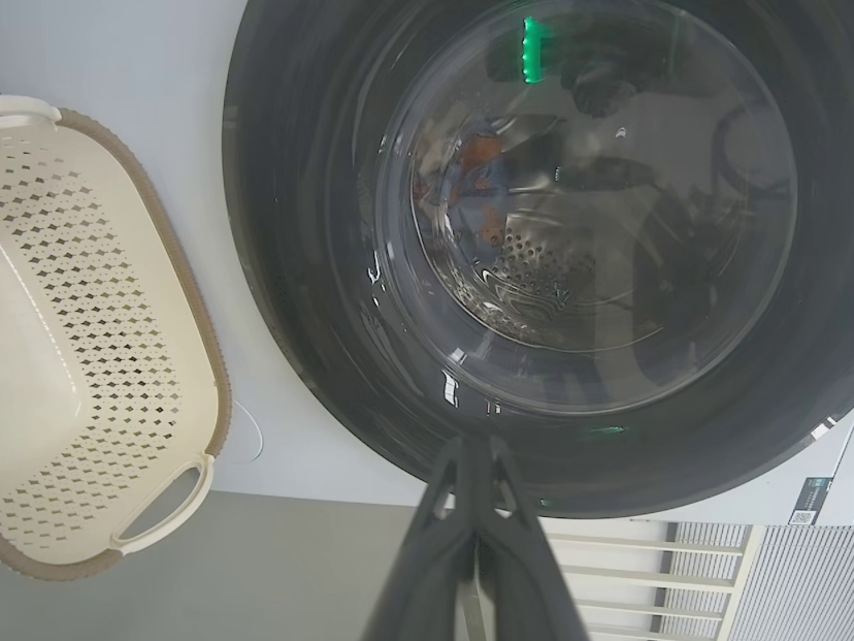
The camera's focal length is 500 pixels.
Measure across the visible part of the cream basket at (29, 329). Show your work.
Physical span ≈ 29.3 cm
Edge pixels: (29, 98), (29, 574)
Span in pixels = 574 - 98 = 476 px
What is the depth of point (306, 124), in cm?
31.0
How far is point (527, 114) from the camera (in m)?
0.337
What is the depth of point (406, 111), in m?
0.334
